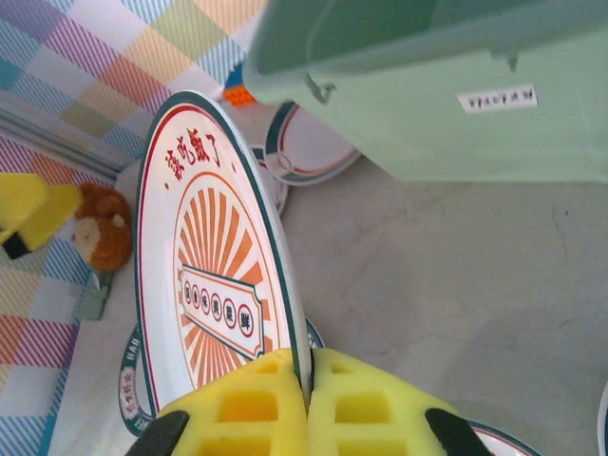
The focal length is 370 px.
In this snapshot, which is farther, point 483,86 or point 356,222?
point 356,222

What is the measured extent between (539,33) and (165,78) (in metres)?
0.66

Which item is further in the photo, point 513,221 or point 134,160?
point 134,160

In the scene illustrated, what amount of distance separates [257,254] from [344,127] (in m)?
0.20

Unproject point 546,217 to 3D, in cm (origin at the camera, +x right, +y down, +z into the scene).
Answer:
(19.1, -1.0, 28.7)

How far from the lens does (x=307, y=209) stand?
0.45 m

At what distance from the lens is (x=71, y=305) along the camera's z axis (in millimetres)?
802

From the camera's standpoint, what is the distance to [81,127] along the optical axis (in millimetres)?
802

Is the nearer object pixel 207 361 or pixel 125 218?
pixel 207 361

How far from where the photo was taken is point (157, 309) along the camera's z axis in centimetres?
20.5

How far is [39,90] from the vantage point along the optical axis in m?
0.71

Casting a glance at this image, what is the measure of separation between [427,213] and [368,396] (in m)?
0.30

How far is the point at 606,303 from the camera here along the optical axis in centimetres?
24.6

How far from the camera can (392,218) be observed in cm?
37.3

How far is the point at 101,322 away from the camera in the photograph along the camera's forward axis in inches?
27.12

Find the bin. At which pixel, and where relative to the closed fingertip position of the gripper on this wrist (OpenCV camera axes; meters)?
(446, 94), offset (0.081, -0.111, 0.115)

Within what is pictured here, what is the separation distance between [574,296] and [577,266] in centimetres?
2.2

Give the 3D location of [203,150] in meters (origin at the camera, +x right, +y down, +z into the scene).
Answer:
(-0.035, -0.029, 0.138)
